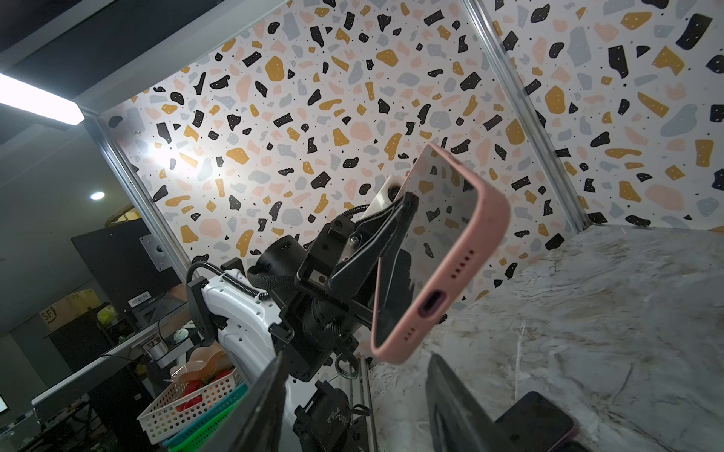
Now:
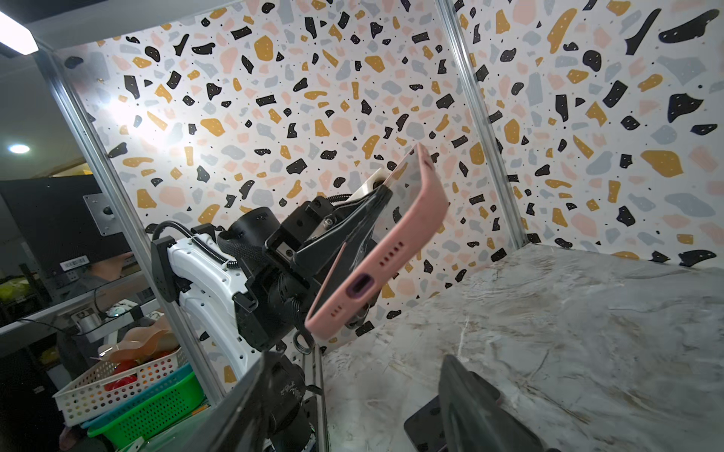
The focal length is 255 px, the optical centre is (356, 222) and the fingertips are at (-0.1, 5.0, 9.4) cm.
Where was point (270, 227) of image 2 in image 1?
[296, 255]
